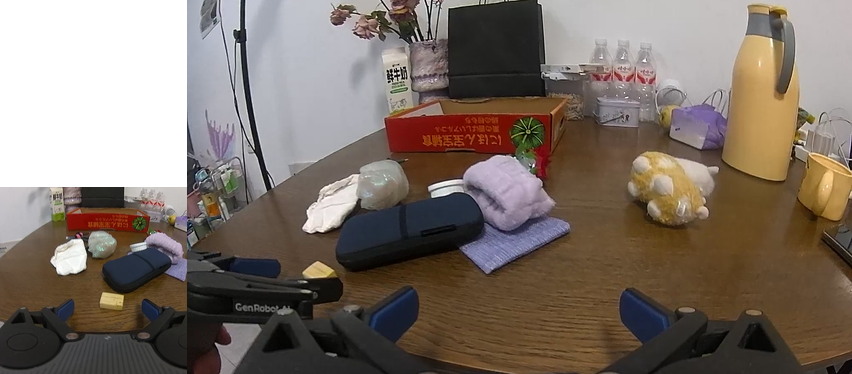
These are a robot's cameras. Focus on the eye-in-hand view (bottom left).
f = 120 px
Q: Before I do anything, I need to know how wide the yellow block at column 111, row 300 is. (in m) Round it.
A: 0.03 metres
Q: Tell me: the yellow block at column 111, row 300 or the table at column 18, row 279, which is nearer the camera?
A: the yellow block
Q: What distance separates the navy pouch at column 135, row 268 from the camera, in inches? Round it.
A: 8 inches
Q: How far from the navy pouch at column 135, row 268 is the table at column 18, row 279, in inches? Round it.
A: 9 inches
